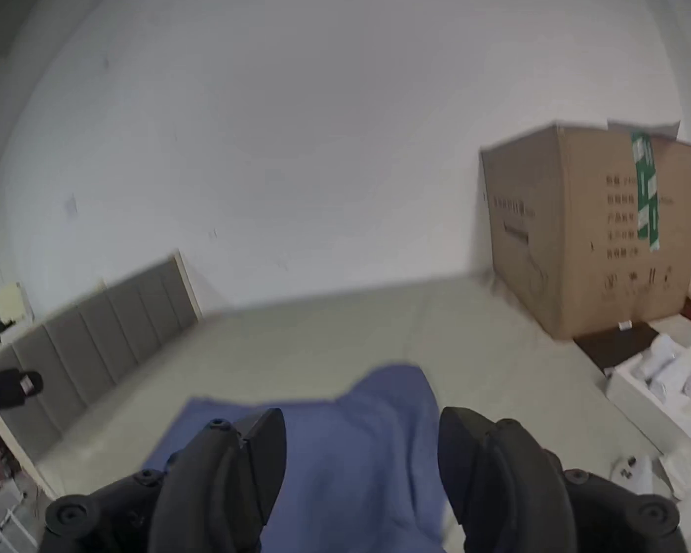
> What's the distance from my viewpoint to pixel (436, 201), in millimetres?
Approx. 1073 mm.
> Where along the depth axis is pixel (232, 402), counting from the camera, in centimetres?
Approx. 62.2 cm.
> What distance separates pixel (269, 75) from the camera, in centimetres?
Approx. 101.1 cm.
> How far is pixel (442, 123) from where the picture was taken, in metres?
Approx. 0.967 m.
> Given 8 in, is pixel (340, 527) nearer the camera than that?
No.
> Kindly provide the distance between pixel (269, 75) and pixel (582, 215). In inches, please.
Approx. 49.6 in.
